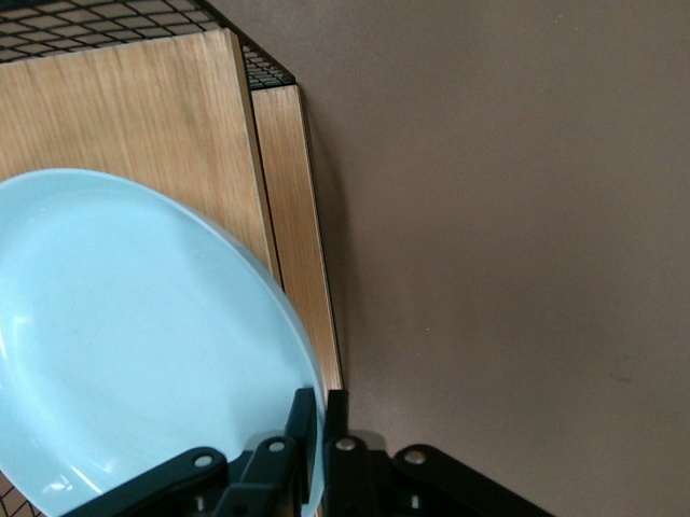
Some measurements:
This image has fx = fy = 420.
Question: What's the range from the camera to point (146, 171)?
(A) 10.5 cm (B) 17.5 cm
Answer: B

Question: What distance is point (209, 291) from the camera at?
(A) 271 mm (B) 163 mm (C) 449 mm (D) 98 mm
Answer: B

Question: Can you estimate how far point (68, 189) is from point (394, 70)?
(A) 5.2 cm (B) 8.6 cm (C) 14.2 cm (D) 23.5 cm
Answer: D

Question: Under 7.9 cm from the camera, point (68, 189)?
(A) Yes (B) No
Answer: B

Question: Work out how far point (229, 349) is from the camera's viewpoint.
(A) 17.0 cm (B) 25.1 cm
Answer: A

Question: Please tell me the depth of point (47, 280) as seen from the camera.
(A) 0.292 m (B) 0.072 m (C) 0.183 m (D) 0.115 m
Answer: C

